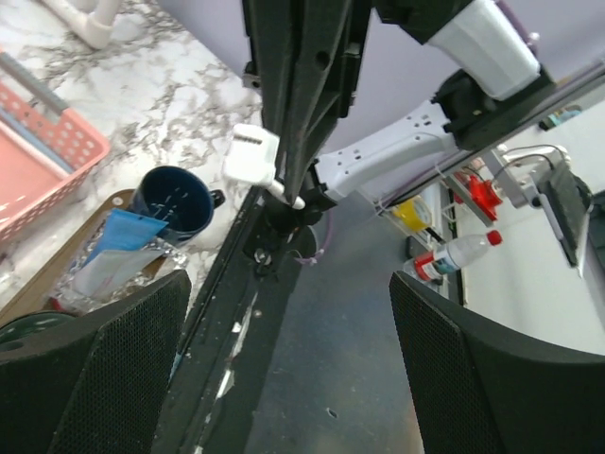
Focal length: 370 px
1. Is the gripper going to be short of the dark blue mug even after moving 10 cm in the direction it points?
Yes
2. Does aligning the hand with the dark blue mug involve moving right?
No
